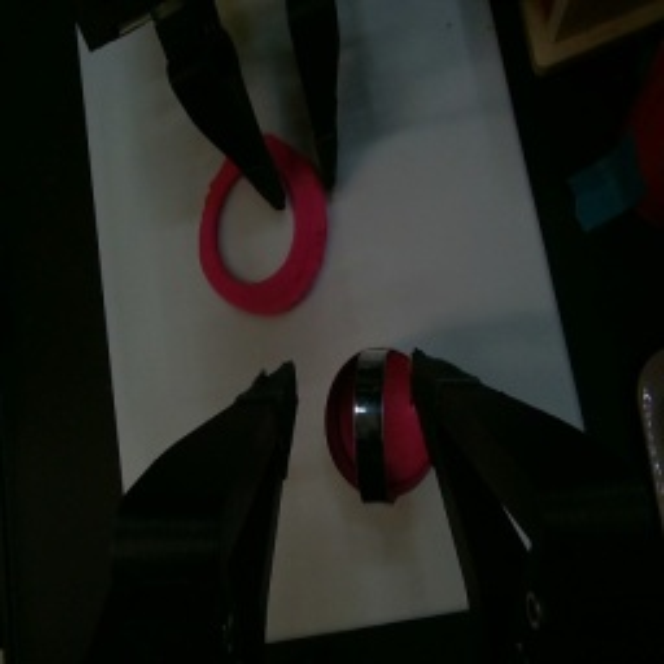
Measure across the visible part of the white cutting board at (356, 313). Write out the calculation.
Physical size: about 27.5 cm
Edges: (108, 347), (551, 288)
Size in the image = sqrt((551 - 108)^2 + (347 - 288)^2) = 447 px
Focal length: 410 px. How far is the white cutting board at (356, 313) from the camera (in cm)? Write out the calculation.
Distance = focal length * physical size / size in the image = 410 * 27.5 / 447 = 25.2 cm
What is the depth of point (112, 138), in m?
0.282
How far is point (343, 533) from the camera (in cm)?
23.2
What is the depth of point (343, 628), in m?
0.229
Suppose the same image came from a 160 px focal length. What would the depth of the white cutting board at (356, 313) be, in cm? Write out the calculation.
Distance = focal length * physical size / size in the image = 160 * 27.5 / 447 = 9.8 cm
